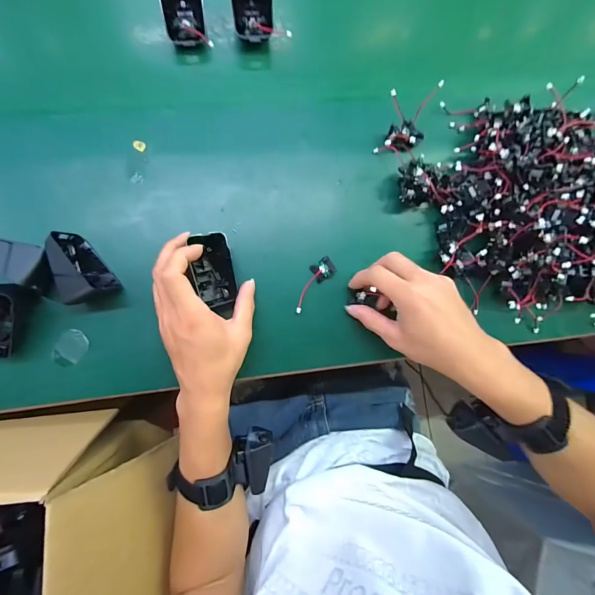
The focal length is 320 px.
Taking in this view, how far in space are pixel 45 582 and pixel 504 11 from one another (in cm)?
107.3

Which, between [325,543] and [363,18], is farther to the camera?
[363,18]

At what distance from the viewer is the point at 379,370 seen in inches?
19.21

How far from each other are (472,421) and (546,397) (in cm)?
6.5

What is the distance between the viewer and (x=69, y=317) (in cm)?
31.5

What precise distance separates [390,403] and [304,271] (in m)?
0.27

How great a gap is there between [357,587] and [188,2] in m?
0.59

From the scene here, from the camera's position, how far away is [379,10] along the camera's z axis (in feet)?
2.49

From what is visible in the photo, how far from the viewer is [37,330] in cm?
30.8

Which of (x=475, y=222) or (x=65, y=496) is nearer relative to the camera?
(x=65, y=496)

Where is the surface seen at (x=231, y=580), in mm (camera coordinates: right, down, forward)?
(-67, 286, 331)

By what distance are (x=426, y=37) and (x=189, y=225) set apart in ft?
2.66

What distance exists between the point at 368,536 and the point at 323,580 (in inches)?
2.20

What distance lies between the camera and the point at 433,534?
0.944 feet

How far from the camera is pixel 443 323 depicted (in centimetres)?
27.1

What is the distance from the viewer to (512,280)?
1.123 ft

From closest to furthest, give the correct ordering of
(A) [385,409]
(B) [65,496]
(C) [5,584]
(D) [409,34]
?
(B) [65,496], (C) [5,584], (A) [385,409], (D) [409,34]

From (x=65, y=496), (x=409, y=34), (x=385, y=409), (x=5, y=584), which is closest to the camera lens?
(x=65, y=496)

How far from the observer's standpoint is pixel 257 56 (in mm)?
364

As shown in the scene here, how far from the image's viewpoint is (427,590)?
10.15 inches

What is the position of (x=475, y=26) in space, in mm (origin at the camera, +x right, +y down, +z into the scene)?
(387, -593, 678)

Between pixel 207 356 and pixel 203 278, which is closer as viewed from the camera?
pixel 207 356

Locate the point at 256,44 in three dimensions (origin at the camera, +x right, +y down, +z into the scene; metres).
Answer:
(-0.047, -0.291, 0.351)
